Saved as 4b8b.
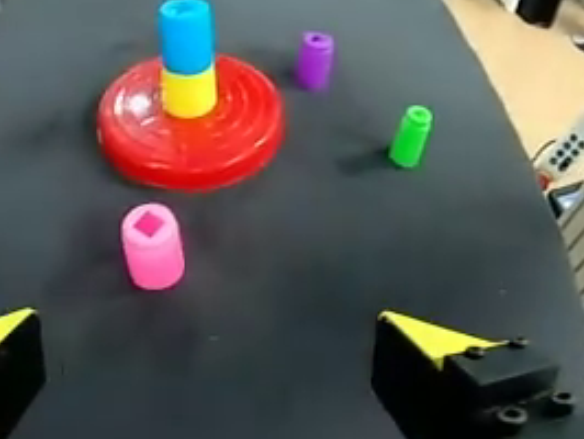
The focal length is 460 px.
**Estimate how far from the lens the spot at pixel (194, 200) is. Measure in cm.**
37.1

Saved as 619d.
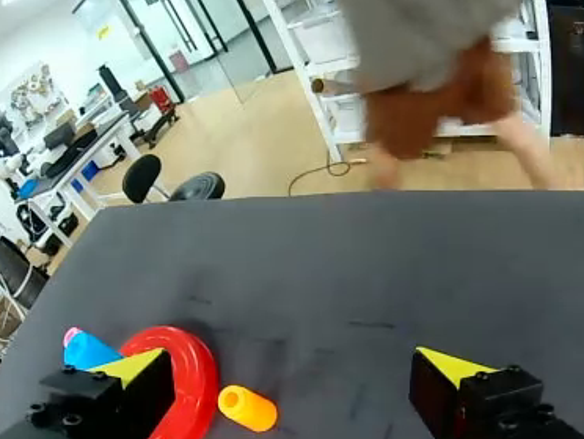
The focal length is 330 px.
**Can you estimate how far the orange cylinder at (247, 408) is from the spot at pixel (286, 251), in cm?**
21.0

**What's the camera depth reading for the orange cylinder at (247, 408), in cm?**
23.1

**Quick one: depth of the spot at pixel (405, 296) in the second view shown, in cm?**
29.7

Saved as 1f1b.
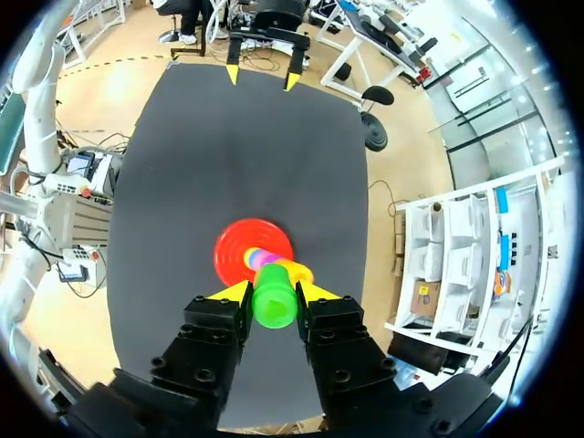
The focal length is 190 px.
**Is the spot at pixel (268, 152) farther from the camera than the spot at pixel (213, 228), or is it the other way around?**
spot at pixel (268, 152)

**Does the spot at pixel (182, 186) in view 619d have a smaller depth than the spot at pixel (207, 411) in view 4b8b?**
No

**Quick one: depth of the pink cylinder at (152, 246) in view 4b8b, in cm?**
28.3

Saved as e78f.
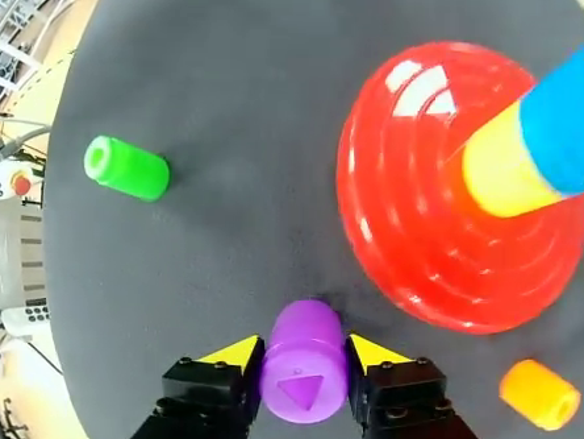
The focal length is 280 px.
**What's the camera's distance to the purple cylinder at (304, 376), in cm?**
7.7

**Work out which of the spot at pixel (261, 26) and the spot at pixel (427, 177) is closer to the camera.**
spot at pixel (427, 177)

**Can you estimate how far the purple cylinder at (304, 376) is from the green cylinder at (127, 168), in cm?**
13.3

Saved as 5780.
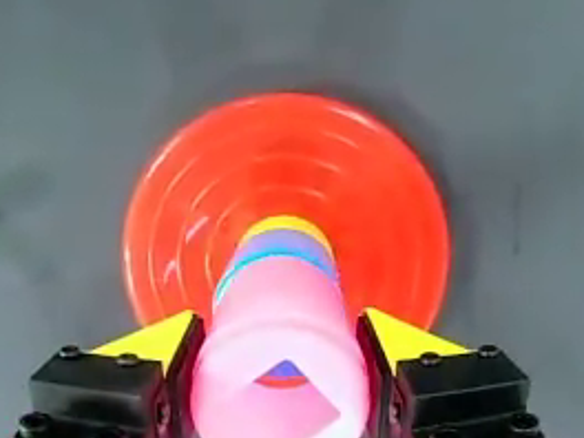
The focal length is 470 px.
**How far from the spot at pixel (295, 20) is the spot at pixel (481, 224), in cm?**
15.4

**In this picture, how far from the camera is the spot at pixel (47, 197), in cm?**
25.2

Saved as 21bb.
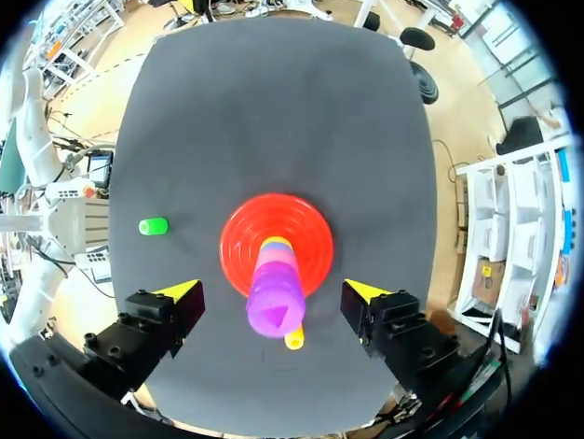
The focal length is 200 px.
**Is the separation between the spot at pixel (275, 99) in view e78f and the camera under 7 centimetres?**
No

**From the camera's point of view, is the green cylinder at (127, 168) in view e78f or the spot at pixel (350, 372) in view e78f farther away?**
green cylinder at (127, 168) in view e78f

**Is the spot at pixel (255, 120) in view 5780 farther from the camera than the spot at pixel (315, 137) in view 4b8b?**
No

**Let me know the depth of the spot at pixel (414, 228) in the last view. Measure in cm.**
31.3

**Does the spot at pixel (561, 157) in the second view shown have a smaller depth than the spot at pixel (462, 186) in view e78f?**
No

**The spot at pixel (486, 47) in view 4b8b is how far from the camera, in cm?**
210.2

